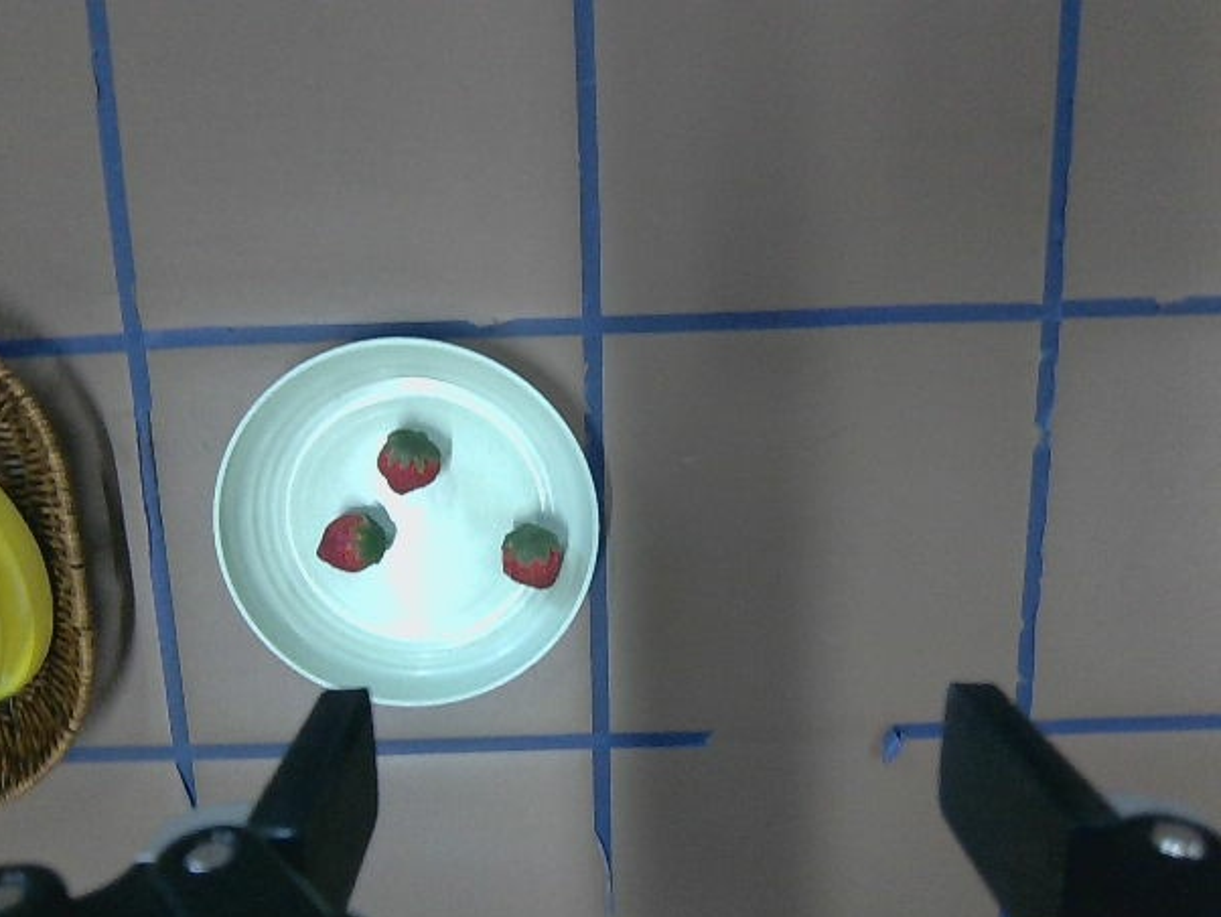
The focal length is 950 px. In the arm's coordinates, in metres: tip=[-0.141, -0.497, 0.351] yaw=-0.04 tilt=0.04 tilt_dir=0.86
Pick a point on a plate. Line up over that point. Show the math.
Plate: at (291, 589)
Going straight down, the gripper lands at: (609, 439)
Offset right in the picture ≈ -0.173 m
Offset up in the picture ≈ -0.077 m
Picture right, in the arm's axes = (cos(yaw), sin(yaw)) = (cos(-0.04), sin(-0.04)) = (0.999, -0.040)
Picture up, in the arm's axes = (-sin(yaw), cos(yaw)) = (0.040, 0.999)
Move = offset right × picture right + offset up × picture up = -0.173 × (0.999, -0.040) + (-0.077) × (0.040, 0.999) = (-0.176, -0.070) m
Target = tip + move = (-0.141, -0.497) + (-0.176, -0.070) = (-0.317, -0.567) m
Length of the move = √((-0.176)² + (-0.070)²) = 0.189 m
Lined up before moving (within 0.02 m)? 0.189 ≥ 0.02, so no
